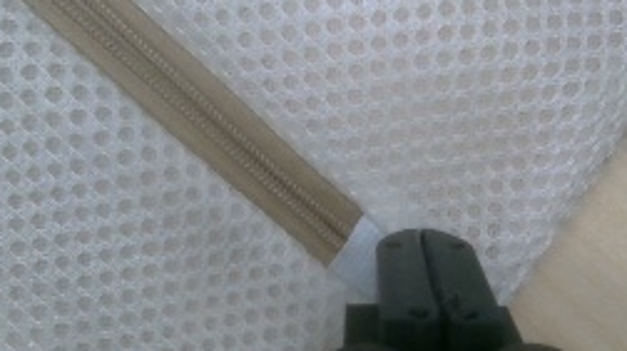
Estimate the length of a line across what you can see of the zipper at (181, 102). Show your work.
True span ≈ 1.5 cm
Opposite edges: (162, 124), (211, 70)
Span in pixels = √((211 - 162)² + (124 - 70)²) = 73 px
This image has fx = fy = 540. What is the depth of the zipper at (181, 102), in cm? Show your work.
Depth = focal length · true span / span in pixels = 540 · 1.5 / 73 = 11.1 cm
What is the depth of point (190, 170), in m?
0.107
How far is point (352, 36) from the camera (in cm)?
10.7
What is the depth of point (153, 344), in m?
0.106
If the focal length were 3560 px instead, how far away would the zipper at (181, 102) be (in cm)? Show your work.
Depth = focal length · true span / span in pixels = 3560 · 1.5 / 73 = 73.2 cm
